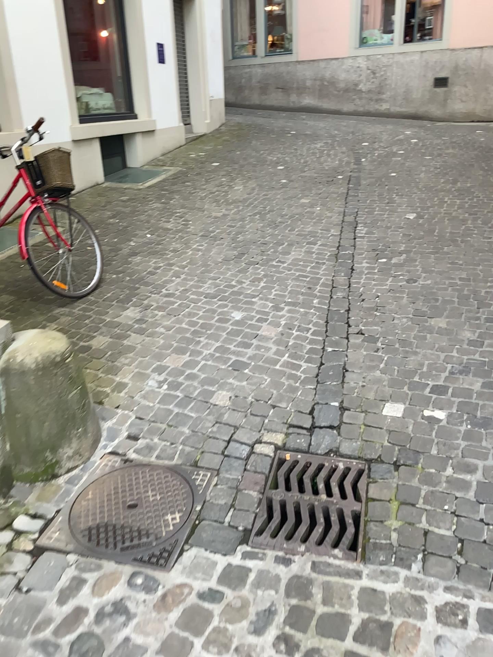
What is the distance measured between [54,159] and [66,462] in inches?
84.0

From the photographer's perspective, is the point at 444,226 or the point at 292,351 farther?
the point at 444,226

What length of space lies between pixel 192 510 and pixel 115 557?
33 centimetres

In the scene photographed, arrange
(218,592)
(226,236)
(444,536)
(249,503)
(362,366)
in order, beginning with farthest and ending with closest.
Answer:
(226,236) → (362,366) → (249,503) → (444,536) → (218,592)

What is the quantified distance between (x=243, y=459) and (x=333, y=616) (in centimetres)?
80

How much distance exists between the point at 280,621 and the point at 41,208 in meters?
2.92

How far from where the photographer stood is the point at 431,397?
8.50 ft

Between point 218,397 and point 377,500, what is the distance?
0.96m

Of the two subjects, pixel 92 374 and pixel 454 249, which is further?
pixel 454 249

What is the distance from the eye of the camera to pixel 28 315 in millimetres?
3449

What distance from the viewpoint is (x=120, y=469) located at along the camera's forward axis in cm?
228

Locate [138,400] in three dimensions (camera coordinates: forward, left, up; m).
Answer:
(2.69, 0.53, -0.39)

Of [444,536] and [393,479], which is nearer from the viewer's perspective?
[444,536]

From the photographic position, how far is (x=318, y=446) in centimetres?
237

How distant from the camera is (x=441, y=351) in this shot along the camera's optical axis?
2.96 metres

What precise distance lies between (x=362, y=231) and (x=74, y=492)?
356cm

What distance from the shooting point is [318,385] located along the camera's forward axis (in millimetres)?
2799

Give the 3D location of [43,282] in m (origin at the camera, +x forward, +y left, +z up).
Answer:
(3.84, 1.42, 0.28)

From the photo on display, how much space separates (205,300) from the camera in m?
3.68

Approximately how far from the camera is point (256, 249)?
4.55 m

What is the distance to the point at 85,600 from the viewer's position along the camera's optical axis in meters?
1.71

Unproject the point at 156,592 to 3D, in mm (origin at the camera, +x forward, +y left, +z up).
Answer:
(1736, 283, -867)

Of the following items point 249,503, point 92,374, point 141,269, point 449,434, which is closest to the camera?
point 249,503
